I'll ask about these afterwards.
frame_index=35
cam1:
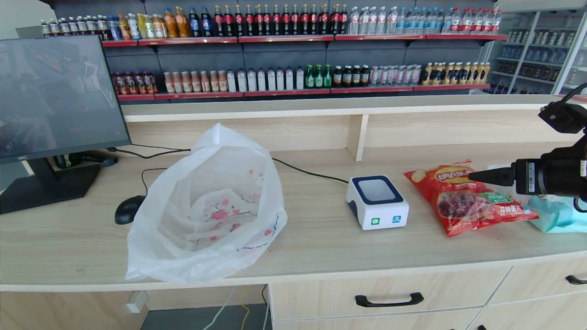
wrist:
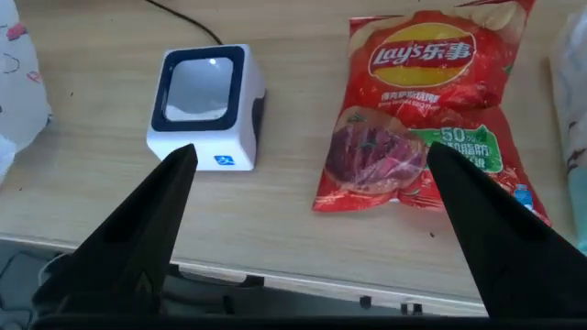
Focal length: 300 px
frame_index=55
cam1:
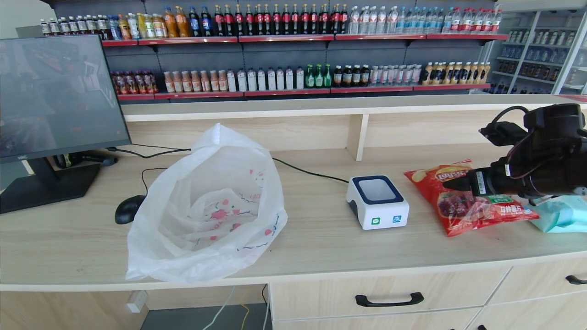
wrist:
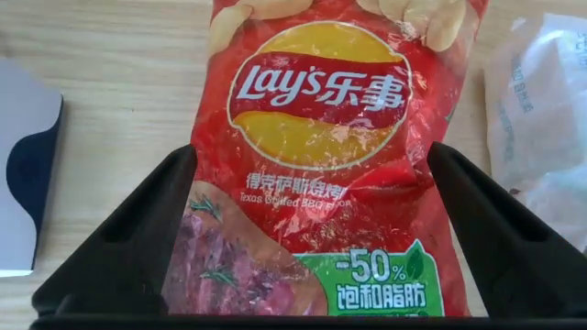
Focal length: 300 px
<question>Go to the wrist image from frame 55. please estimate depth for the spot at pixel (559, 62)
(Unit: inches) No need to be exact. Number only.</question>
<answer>7</answer>
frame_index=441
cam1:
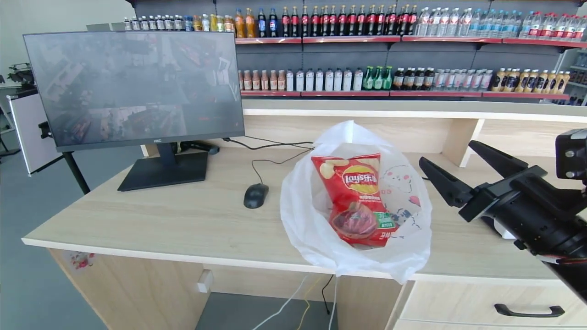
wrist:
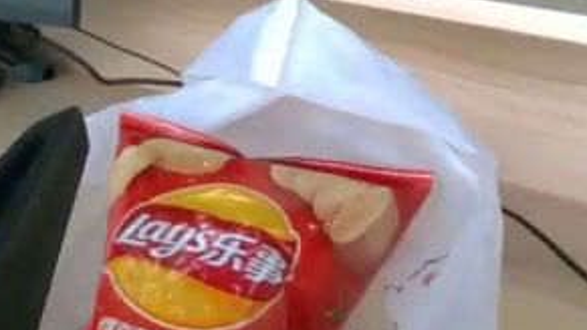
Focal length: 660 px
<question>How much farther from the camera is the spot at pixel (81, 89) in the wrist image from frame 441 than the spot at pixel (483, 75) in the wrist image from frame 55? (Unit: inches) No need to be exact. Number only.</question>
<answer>16</answer>
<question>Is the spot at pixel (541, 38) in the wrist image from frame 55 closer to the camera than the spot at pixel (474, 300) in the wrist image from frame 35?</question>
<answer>Yes.</answer>
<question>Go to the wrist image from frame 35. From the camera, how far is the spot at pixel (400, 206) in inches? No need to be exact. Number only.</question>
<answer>9</answer>
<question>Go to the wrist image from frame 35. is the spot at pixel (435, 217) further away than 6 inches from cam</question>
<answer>Yes.</answer>
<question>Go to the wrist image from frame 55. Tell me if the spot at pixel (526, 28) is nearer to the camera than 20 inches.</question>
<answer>Yes.</answer>
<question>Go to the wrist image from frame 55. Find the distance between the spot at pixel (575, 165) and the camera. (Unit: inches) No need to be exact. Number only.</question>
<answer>6</answer>
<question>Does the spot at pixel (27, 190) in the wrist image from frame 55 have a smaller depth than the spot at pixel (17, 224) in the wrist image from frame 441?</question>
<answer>No.</answer>
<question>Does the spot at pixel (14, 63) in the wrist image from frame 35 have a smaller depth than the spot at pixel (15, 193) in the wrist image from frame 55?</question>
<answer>No.</answer>
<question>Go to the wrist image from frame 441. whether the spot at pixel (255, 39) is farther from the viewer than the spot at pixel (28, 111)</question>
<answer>No.</answer>
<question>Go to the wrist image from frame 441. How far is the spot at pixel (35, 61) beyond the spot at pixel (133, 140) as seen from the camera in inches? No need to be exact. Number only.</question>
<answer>15</answer>
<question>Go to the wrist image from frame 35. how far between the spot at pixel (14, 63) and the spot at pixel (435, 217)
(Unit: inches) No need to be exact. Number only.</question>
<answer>18</answer>
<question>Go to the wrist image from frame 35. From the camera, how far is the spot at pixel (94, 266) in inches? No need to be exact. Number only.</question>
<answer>3</answer>
